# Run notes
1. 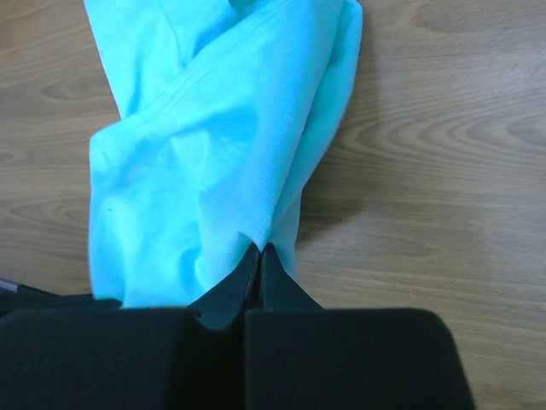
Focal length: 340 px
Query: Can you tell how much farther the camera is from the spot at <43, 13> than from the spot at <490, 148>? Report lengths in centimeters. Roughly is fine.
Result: 15 centimeters
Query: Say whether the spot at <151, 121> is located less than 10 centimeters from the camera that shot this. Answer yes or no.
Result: No
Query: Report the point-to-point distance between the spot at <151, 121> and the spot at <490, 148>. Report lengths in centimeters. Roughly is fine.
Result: 23 centimeters
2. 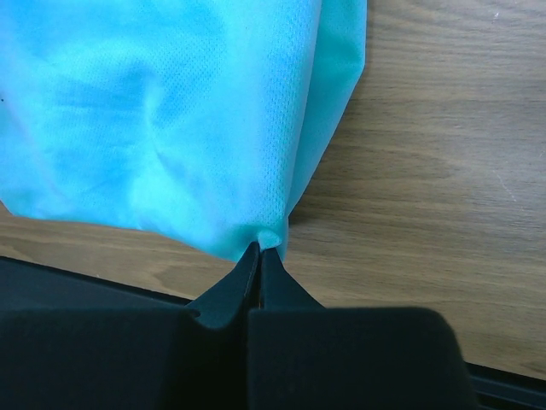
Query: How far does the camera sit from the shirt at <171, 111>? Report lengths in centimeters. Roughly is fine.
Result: 16 centimeters
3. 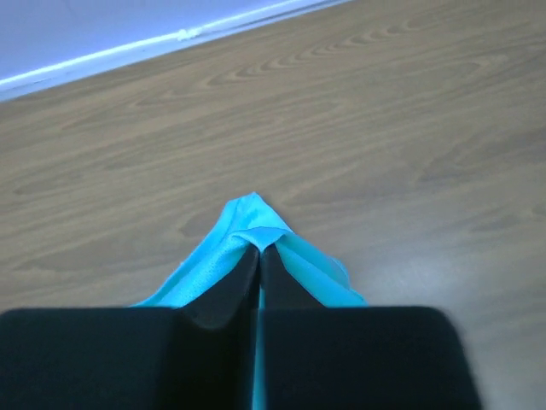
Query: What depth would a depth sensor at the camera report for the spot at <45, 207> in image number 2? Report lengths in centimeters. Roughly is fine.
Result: 22 centimeters
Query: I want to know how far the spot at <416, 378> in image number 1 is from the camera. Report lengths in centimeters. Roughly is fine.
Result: 3 centimeters
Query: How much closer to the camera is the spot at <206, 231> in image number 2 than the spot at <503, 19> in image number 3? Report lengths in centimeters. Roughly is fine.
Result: 20 centimeters
